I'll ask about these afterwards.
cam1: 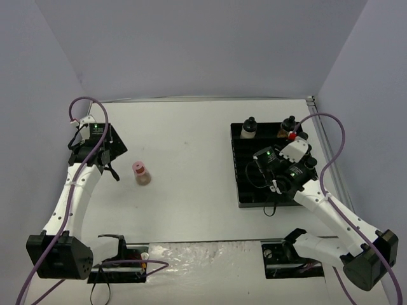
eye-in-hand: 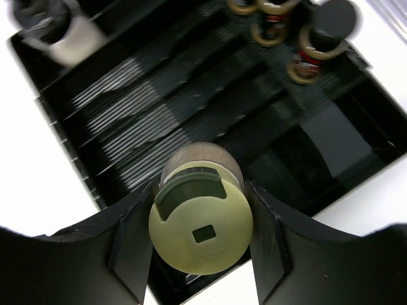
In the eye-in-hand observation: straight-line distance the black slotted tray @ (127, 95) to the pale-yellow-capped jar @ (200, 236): 272 millimeters
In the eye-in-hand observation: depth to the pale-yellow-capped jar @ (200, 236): 107 millimeters
